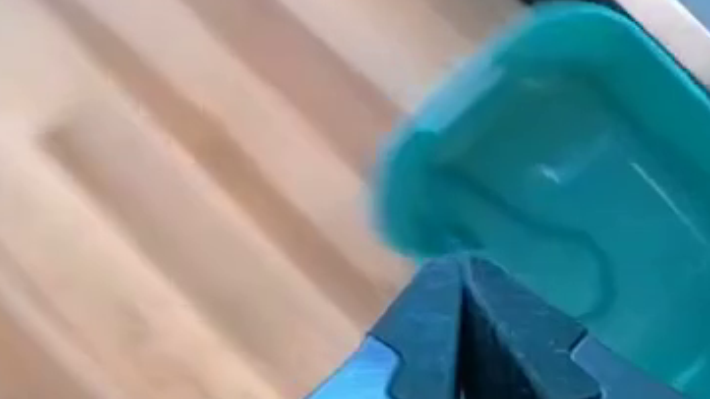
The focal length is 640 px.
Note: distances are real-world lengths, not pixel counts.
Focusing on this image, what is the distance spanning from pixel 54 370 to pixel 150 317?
0.047 m

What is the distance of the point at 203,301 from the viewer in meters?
0.269

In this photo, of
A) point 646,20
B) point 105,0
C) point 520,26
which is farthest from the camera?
point 105,0

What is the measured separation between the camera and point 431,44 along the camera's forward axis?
25.3 cm

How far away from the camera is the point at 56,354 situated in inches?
10.94

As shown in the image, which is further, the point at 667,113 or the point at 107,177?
the point at 107,177

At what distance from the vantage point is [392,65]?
25.5 centimetres

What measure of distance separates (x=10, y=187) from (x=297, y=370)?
0.468 ft

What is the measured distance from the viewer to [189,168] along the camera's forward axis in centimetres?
26.8

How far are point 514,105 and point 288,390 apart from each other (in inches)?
5.77

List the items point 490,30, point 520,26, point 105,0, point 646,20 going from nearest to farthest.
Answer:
point 520,26, point 646,20, point 490,30, point 105,0

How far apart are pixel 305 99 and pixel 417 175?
5.9 cm

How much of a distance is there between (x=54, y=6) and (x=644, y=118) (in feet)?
0.792

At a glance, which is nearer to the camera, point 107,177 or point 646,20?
point 646,20

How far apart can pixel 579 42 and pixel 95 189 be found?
0.655ft

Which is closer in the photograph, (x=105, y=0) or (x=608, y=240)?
(x=608, y=240)

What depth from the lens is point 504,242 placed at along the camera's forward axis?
0.249 m

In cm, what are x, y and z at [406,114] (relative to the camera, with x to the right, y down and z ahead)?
(2.1, -3.4, 25.5)

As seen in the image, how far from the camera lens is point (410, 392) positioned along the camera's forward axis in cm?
6.1

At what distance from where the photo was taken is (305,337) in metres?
0.264

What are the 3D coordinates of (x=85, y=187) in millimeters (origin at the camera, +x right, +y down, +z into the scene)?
(-111, -5, 274)

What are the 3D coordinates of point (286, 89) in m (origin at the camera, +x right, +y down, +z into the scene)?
(-0.027, -0.045, 0.261)

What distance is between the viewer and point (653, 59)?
0.610ft
